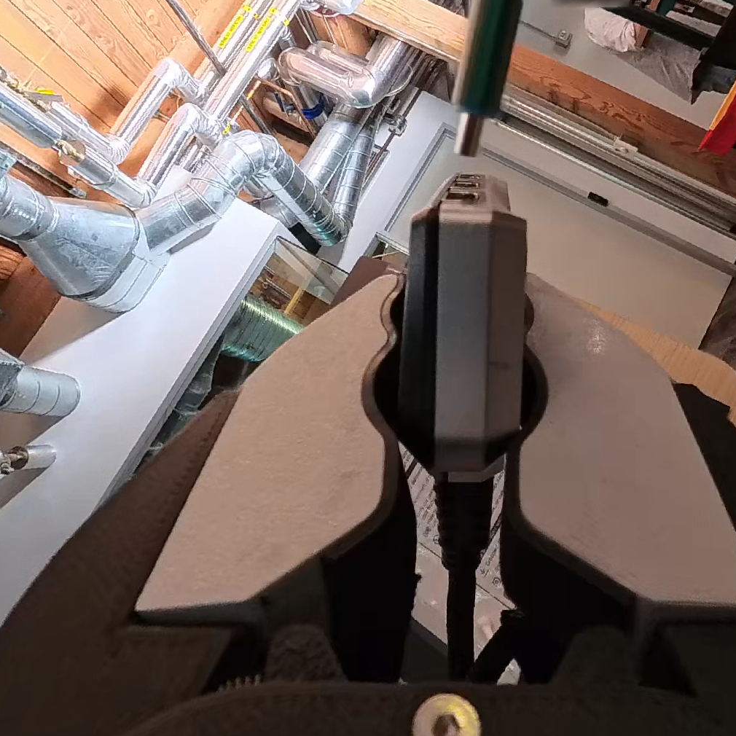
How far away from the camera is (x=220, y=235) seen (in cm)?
305.1

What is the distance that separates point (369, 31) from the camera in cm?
362.7

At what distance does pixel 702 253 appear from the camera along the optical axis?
378.2 centimetres

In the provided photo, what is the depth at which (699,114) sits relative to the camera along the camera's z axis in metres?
3.996

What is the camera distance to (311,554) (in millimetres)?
72

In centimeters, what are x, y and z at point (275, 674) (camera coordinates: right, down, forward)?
(-0.8, 2.9, 6.2)

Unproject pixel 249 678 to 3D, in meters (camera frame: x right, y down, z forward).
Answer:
(-0.012, 0.033, 0.069)

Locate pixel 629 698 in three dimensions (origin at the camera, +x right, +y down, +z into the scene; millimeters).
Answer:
(24, 29, 51)

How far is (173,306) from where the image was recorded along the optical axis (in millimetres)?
3059

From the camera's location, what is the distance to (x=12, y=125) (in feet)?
6.756

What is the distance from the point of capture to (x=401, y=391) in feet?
0.294

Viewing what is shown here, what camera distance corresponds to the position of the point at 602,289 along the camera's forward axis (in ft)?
12.965
